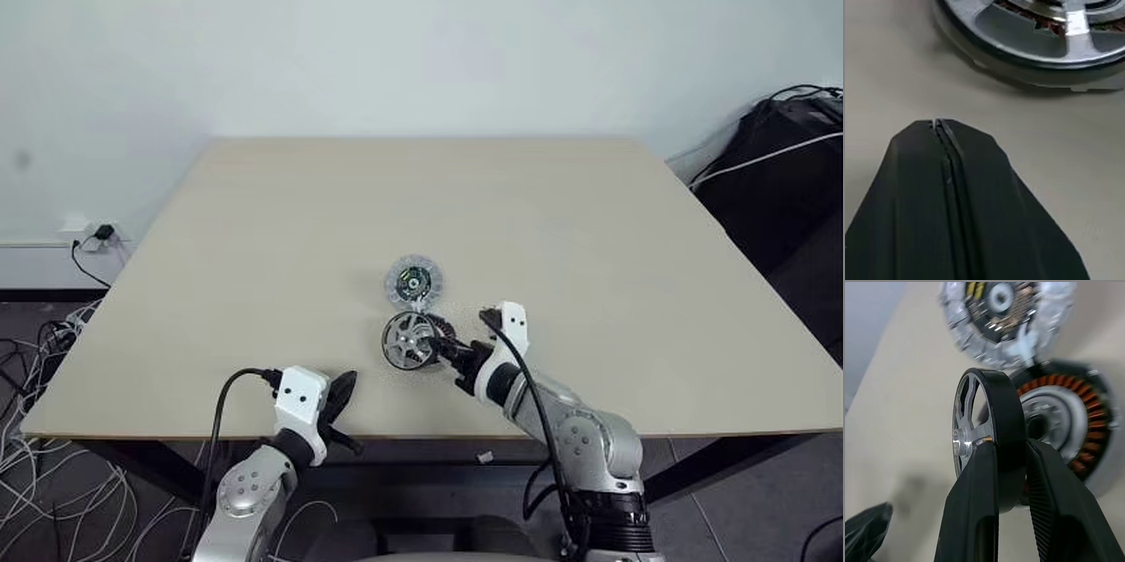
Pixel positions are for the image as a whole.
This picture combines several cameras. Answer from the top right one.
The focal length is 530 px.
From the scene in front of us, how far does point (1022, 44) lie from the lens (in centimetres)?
16.9

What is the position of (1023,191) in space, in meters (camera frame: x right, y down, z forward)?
(0.005, 0.007, 0.077)

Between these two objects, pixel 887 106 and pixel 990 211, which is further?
pixel 887 106

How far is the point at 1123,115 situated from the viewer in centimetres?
18.2

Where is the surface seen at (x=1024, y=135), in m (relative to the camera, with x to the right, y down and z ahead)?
(0.012, -0.001, 0.167)

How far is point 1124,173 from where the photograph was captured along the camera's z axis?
0.542ft

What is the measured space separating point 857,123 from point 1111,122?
8.2 centimetres

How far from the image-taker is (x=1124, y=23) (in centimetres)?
17.6

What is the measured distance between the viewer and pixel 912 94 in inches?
6.68

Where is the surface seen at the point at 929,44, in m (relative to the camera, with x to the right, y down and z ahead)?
(-0.020, -0.035, 0.189)

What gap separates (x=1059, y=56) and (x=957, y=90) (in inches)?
1.35

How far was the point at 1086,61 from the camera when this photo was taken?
168 millimetres

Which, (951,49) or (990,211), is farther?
(951,49)

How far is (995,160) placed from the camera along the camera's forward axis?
0.261 feet

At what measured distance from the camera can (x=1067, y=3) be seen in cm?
17.1

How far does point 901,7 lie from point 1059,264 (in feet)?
0.506

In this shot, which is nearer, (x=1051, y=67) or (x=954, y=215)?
(x=954, y=215)

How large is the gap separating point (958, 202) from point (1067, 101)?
0.116m

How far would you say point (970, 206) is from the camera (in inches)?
2.77
